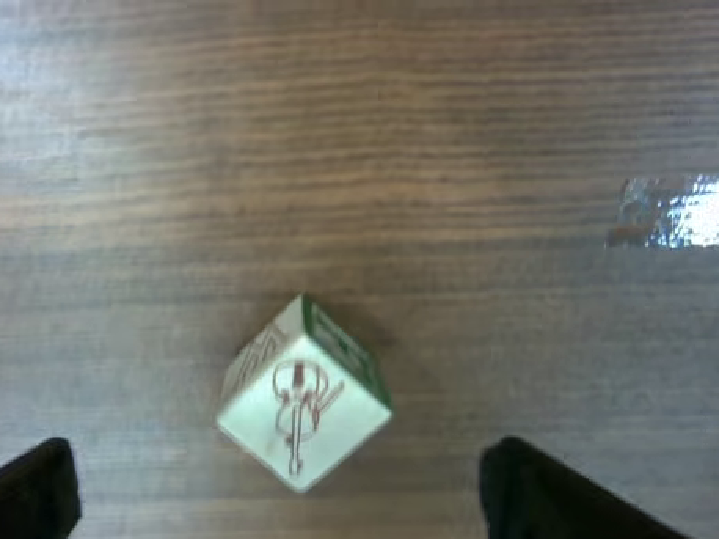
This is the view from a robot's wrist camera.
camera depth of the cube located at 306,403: 0.11 m
